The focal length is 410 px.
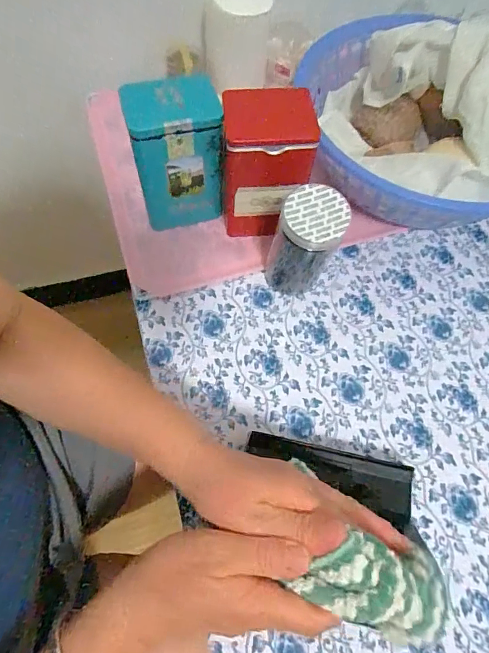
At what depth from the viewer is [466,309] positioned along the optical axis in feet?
1.463

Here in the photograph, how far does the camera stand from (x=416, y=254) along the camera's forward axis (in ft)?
1.539

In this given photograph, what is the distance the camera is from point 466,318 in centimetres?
44.2

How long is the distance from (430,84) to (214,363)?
42.0 centimetres

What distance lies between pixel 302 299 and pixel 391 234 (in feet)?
0.465

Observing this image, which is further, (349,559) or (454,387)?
(454,387)

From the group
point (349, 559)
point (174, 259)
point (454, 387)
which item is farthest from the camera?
point (174, 259)

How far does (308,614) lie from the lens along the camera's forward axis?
239 mm

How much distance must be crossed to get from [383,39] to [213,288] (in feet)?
1.201

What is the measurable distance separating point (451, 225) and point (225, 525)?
0.421 m

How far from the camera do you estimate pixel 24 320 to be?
0.974 feet

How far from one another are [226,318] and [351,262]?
15.7cm

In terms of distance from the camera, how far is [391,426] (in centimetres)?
39.2

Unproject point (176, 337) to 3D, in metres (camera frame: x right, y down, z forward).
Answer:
(-0.070, 0.009, 0.414)

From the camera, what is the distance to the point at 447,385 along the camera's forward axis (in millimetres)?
410

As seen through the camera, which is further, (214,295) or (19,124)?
(19,124)

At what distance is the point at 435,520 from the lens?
36.4 centimetres

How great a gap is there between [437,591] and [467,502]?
0.142 m

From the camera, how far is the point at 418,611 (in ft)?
0.778

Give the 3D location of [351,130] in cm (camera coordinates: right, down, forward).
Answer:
(13.5, -25.1, 50.0)

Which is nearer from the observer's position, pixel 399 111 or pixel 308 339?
pixel 308 339

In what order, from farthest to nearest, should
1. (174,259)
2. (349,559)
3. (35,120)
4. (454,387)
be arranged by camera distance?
(35,120), (174,259), (454,387), (349,559)

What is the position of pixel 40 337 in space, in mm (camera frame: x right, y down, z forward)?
(-152, 6, 302)
